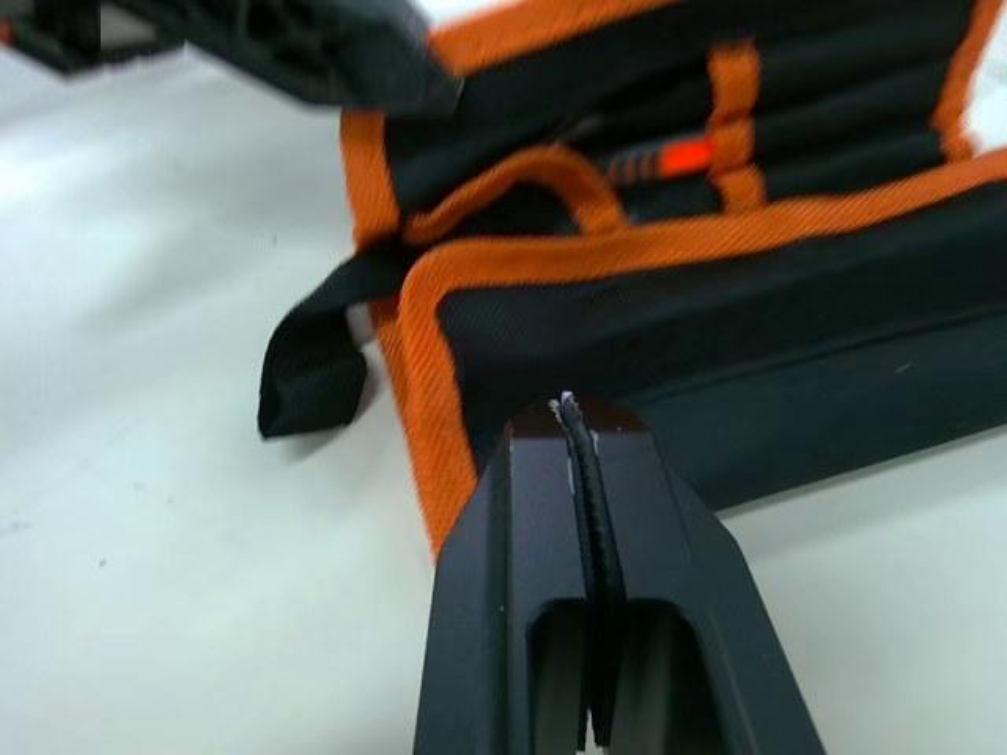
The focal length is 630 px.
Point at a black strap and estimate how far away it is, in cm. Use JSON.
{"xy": [312, 365], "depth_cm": 13.4}
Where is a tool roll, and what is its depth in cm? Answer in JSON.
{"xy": [715, 216], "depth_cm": 14.9}
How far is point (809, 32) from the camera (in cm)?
14.1
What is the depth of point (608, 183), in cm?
15.0
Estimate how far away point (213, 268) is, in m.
0.17
